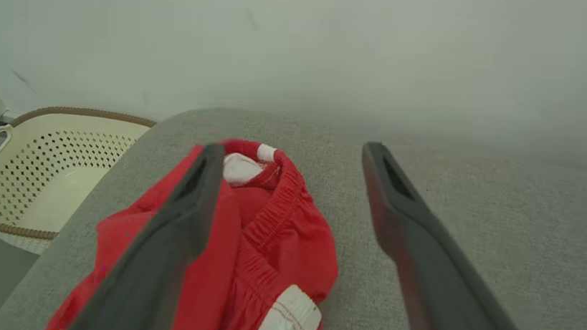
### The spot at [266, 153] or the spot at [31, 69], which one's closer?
The spot at [266, 153].

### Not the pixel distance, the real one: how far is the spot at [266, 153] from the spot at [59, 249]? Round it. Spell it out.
Thirteen centimetres.

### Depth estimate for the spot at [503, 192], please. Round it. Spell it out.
Twenty-four centimetres.

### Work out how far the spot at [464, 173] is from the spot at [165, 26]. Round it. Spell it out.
Thirty-six centimetres.

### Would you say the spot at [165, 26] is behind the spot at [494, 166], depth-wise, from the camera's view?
Yes.

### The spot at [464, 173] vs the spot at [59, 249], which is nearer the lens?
The spot at [59, 249].

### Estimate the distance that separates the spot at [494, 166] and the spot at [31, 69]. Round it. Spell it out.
Sixty-three centimetres.

